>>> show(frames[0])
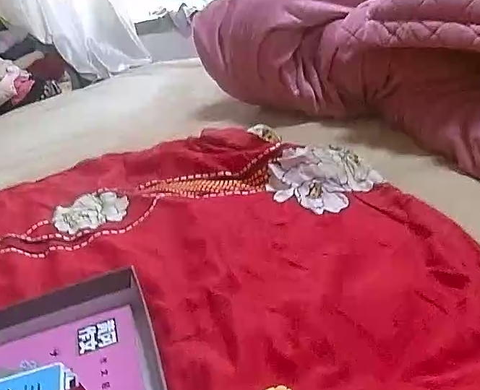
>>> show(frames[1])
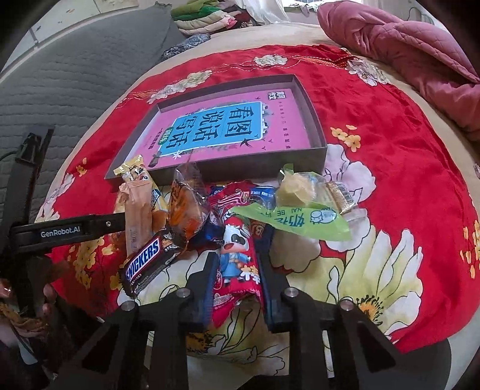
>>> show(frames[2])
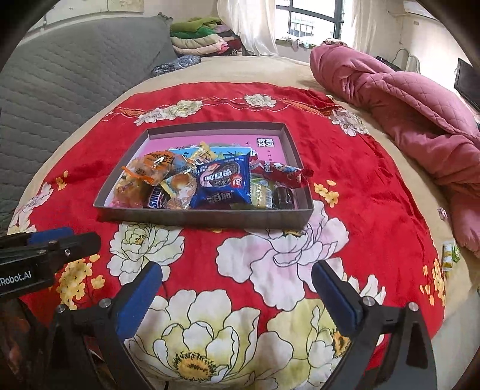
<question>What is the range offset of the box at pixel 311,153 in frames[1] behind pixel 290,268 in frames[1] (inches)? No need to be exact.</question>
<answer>1 inch</answer>
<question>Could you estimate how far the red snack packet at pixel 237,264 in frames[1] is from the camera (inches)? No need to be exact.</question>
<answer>4 inches</answer>
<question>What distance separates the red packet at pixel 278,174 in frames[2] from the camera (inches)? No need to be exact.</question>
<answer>9 inches</answer>
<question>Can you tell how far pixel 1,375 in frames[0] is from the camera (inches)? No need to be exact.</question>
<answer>11 inches</answer>
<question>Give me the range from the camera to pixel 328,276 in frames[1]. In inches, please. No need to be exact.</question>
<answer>5 inches</answer>
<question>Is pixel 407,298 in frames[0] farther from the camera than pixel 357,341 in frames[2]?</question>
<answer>Yes</answer>
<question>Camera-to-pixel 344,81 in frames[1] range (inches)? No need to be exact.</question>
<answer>11 inches</answer>
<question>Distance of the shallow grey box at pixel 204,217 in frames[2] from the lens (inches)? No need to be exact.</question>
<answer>8 inches</answer>
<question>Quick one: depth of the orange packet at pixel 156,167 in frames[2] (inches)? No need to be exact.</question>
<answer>9 inches</answer>
